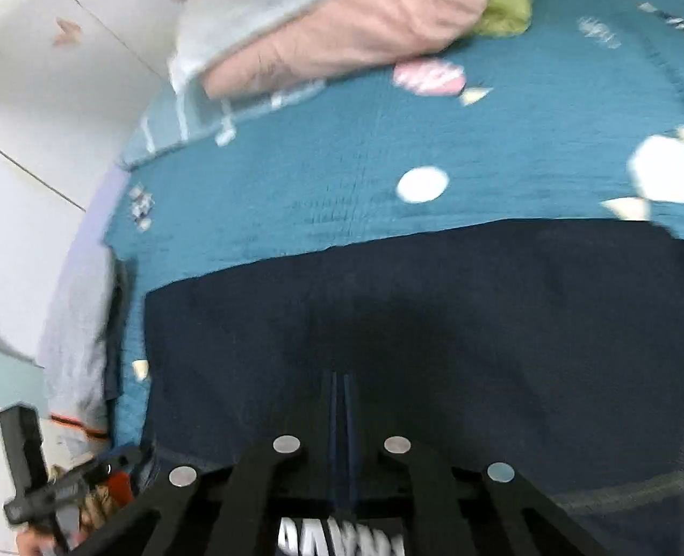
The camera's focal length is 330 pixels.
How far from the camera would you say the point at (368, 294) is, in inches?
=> 8.7 in.
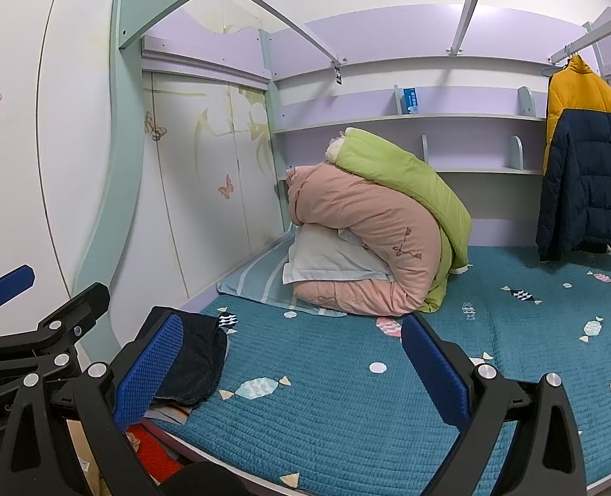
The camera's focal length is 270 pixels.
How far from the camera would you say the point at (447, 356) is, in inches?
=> 3.2 in.
